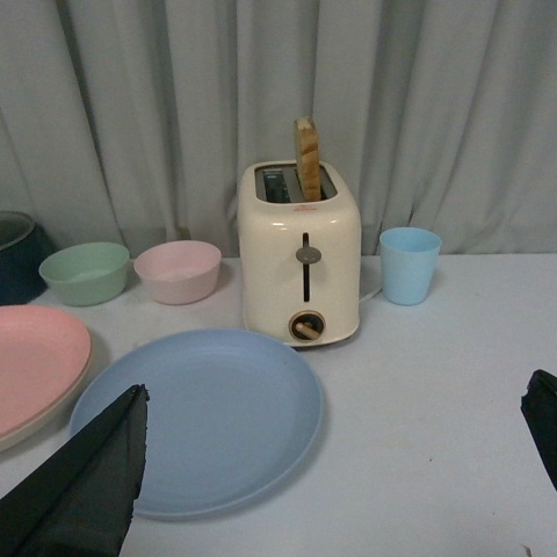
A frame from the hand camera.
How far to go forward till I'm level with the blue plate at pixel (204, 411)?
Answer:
24.7 centimeters from the fingertips.
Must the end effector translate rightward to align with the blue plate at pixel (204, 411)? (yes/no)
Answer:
No.
